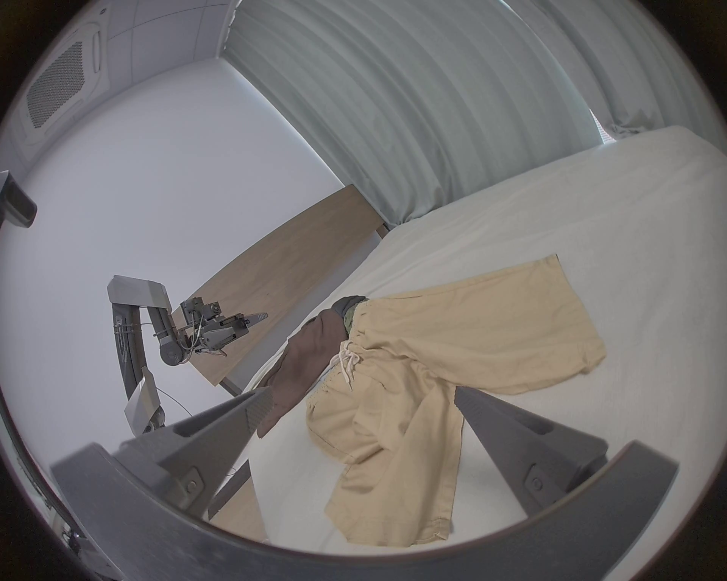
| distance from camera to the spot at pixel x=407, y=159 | 103.9cm |
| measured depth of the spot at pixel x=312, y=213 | 118.3cm |
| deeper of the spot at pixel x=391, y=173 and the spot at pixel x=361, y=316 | the spot at pixel x=391, y=173 |
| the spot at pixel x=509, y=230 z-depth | 43.6cm |
